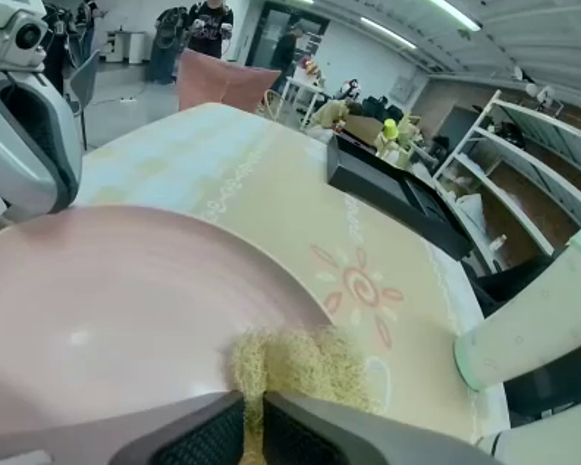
Could you estimate how far the spot at pixel (346, 144) is from the camera? In metres, please. Answer: 0.52 m.
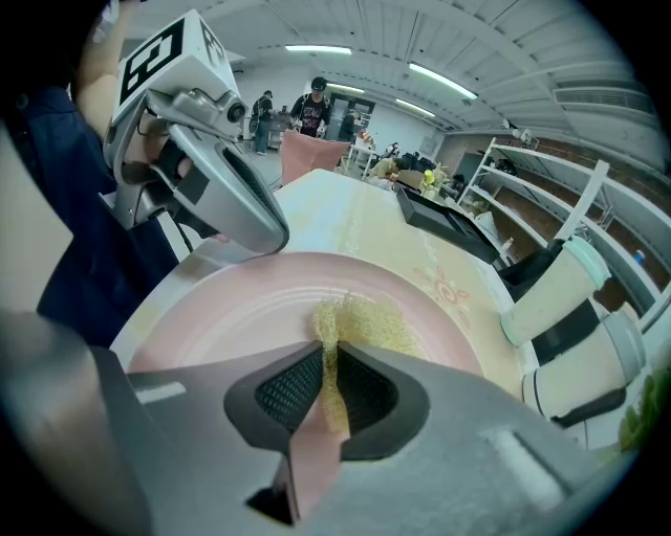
Could you estimate how far the spot at pixel (274, 128) is from the camera? In metres, please. Answer: 3.36 m.
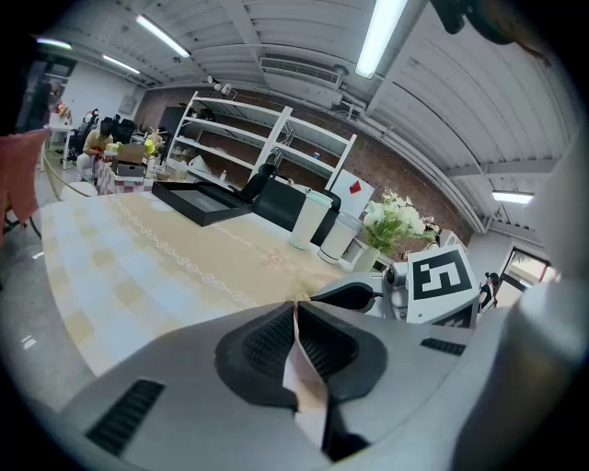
Could you estimate how far the spot at pixel (242, 164) is from the camera? In metres, please. Answer: 1.81 m.
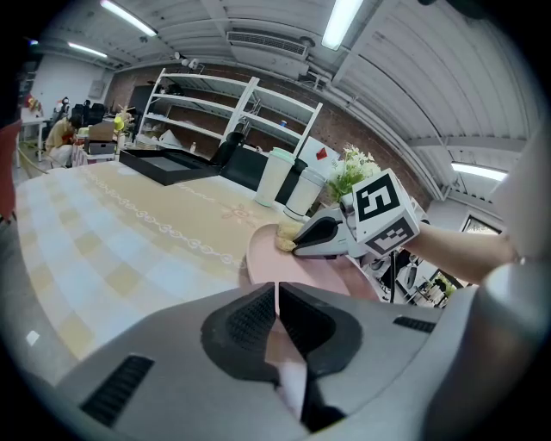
Could you estimate how far the spot at pixel (158, 257) is from the camera? In metres, please. Answer: 0.12 m.
